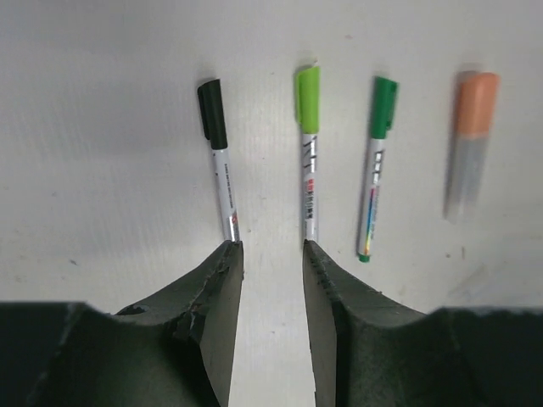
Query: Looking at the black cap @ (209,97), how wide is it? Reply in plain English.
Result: Close to 0.014 metres.
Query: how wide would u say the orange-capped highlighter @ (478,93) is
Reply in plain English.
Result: Something like 0.023 metres.
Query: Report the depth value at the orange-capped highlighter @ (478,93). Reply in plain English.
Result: Somewhere near 0.236 metres.
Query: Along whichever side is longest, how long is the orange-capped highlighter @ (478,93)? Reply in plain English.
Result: Somewhere around 0.120 metres.
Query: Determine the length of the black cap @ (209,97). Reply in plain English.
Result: around 0.040 metres
